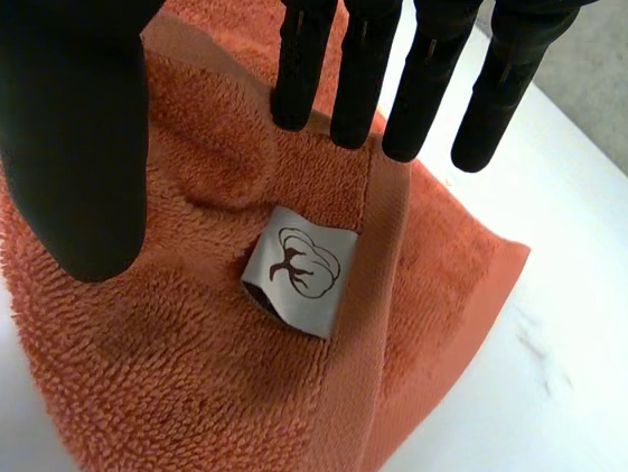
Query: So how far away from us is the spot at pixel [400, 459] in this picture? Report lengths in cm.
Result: 15.2
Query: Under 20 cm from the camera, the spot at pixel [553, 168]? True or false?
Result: False.
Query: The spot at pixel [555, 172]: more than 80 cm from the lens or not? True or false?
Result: False.
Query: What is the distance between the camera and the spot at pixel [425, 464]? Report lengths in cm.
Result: 15.6
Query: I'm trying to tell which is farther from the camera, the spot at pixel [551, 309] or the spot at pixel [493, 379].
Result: spot at pixel [551, 309]
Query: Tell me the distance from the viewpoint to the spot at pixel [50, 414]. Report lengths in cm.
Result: 11.2
